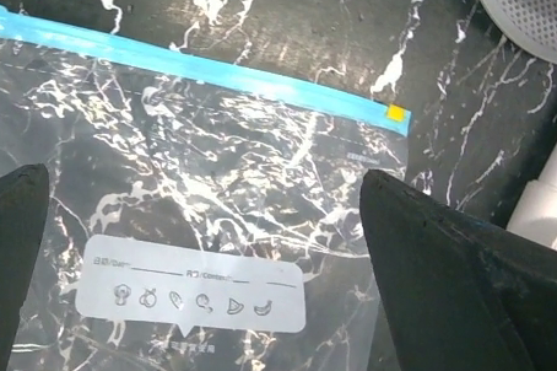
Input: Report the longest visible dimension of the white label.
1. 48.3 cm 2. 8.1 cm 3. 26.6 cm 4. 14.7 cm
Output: 4.
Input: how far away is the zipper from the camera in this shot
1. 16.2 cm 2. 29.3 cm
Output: 2.
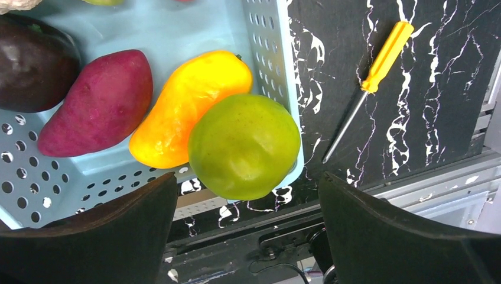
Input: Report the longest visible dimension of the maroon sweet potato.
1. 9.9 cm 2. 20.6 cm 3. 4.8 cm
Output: 1.
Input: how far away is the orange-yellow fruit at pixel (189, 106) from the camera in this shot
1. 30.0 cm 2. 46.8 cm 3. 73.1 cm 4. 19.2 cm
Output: 4.
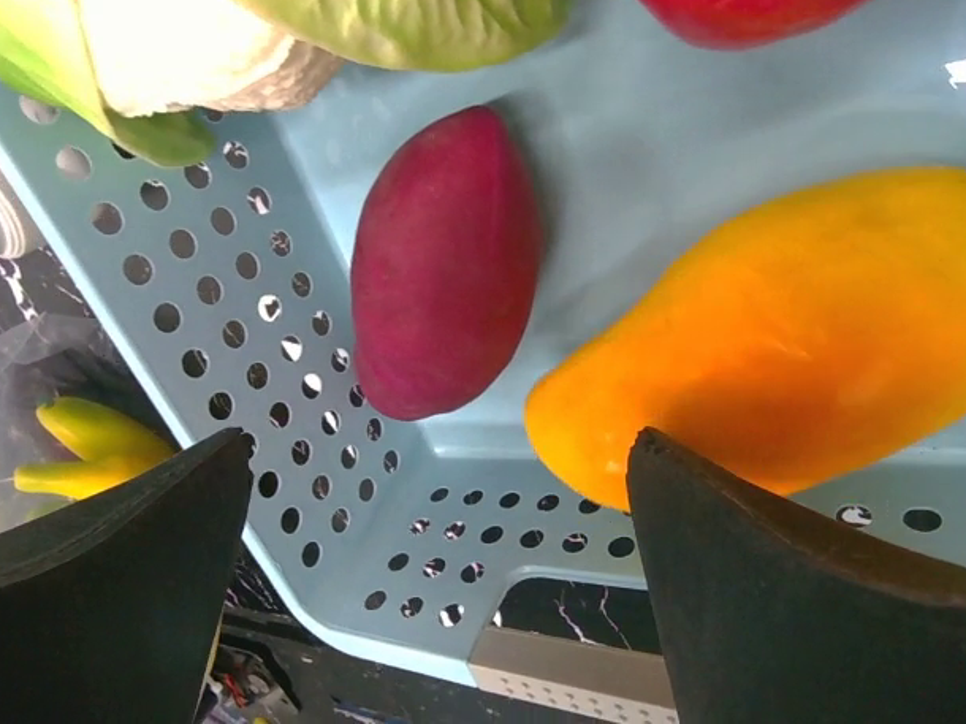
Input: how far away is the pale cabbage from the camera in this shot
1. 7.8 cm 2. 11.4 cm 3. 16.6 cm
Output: 2.
